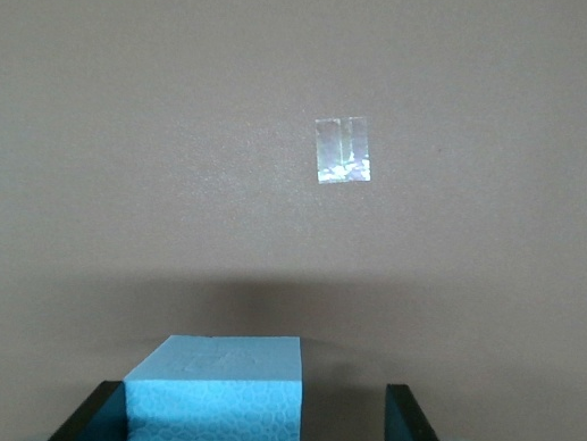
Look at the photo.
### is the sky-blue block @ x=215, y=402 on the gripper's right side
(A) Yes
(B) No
B

